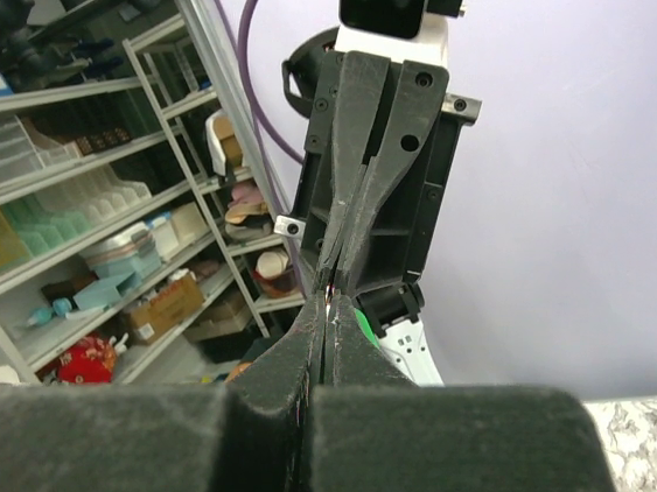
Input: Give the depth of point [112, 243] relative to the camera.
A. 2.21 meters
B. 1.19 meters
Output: A
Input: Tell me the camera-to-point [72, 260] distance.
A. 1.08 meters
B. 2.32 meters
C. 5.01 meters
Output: B
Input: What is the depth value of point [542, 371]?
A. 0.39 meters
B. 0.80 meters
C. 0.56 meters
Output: B
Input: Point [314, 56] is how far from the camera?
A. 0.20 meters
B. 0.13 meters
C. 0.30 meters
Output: C
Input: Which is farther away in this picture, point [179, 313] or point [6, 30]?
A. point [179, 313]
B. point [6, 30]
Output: A
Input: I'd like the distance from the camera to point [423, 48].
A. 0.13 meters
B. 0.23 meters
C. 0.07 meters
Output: B
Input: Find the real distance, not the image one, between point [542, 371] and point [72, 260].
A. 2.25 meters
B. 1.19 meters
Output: A
